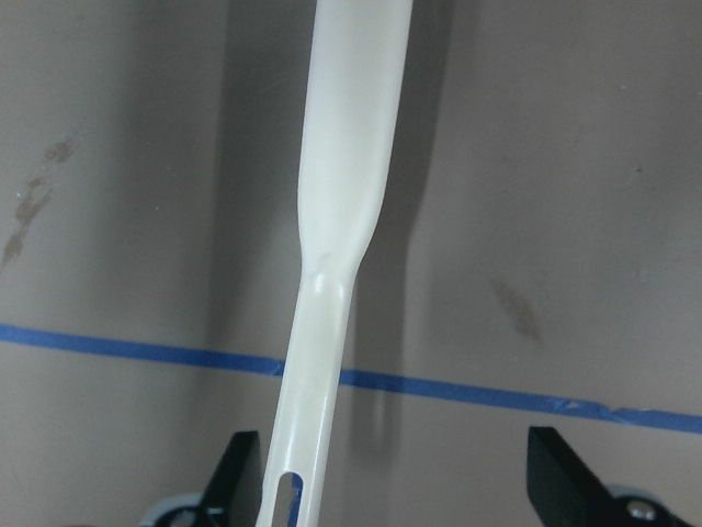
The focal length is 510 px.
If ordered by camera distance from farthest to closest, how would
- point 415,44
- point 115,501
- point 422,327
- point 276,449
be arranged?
point 115,501 → point 422,327 → point 415,44 → point 276,449

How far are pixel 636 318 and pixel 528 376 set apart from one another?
0.063m

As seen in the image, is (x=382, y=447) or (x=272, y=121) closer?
(x=272, y=121)

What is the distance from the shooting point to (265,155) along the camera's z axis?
26.5cm

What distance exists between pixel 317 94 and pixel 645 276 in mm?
188

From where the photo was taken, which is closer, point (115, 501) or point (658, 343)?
point (658, 343)

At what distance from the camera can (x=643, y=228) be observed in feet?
0.847

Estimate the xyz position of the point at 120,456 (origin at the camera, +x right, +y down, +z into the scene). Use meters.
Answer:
(-0.137, 0.113, 0.298)

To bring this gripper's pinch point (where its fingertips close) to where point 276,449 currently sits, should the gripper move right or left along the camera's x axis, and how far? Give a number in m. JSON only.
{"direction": "left", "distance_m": 0.042}

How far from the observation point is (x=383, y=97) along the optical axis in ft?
0.675

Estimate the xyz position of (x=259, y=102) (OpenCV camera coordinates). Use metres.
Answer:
(-0.048, -0.082, 0.261)

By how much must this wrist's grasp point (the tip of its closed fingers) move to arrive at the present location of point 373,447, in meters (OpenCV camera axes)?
(0.000, 0.045, 0.126)

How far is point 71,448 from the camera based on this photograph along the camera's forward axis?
300 mm

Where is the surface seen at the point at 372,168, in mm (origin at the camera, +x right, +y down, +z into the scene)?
(8, -39, 210)

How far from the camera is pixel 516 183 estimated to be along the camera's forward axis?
25.9cm

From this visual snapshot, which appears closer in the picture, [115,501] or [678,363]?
[678,363]

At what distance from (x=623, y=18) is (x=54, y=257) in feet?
1.047

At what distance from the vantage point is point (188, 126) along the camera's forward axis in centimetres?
26.6

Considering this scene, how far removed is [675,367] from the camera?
26.8 centimetres

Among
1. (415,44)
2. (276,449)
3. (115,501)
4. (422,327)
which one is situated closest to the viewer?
(276,449)

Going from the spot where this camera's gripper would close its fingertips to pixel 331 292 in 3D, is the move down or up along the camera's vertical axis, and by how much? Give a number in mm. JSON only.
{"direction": "up", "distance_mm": 46}

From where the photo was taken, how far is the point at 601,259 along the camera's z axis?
0.859 feet

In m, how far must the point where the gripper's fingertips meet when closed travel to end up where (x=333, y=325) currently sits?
0.063

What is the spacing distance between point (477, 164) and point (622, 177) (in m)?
0.072

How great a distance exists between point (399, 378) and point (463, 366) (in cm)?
3.5

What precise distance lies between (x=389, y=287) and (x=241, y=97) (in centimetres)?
12.4

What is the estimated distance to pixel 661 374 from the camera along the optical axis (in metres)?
0.269
